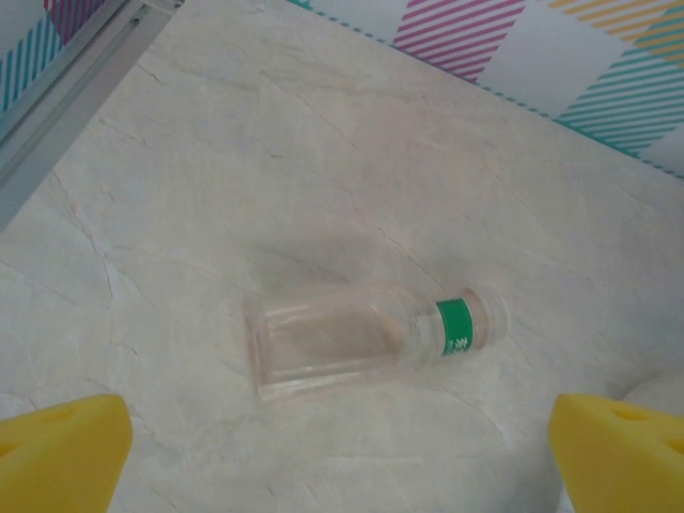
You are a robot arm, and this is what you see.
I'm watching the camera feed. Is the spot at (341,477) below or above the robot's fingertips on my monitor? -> below
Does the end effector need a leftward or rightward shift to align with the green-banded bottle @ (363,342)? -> right
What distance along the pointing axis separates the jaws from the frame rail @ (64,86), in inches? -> about 11.8 inches
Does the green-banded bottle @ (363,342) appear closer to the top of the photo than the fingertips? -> yes
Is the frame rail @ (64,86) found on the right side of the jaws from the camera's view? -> no
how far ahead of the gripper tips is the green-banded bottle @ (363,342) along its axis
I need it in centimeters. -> about 16.4 centimeters
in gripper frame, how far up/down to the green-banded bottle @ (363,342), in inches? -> down by 4.1 inches
